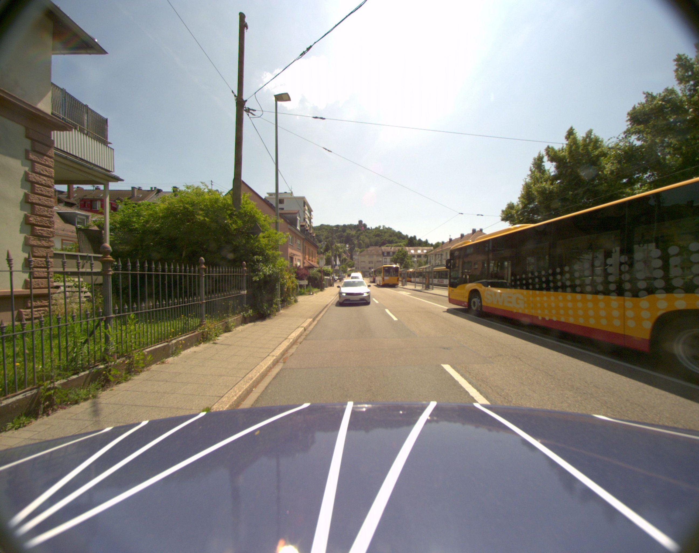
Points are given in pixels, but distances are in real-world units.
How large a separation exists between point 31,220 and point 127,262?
3.52 m

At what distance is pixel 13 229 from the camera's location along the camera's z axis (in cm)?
518

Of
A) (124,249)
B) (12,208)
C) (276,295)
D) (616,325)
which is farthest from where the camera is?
(124,249)

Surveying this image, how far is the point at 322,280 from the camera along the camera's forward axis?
2524cm

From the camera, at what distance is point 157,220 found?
8259 mm

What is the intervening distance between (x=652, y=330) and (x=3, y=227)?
1188 cm

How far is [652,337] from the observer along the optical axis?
3.76m

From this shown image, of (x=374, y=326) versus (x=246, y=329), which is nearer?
(x=246, y=329)

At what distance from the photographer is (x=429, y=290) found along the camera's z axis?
87.4 feet

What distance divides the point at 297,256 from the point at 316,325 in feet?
77.2

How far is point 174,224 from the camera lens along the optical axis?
27.6ft

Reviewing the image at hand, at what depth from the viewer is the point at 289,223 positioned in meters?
29.1

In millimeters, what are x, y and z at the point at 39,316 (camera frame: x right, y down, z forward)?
(-7082, 838, 5587)

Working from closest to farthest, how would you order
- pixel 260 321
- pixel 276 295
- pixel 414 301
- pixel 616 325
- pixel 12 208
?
pixel 616 325
pixel 12 208
pixel 260 321
pixel 276 295
pixel 414 301

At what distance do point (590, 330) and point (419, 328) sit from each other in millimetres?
4014

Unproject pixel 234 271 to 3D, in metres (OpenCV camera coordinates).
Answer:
(-3.67, -0.24, 7.76)

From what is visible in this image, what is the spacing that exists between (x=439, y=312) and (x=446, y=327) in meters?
3.61

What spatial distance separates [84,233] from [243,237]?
5.16 metres

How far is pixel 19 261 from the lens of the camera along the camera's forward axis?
17.4 feet

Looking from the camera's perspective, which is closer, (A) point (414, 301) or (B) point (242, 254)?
(B) point (242, 254)

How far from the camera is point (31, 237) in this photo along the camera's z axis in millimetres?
5425

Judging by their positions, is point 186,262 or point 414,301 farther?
point 414,301

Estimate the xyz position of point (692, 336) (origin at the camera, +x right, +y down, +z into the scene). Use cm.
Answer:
(459, 77, 329)
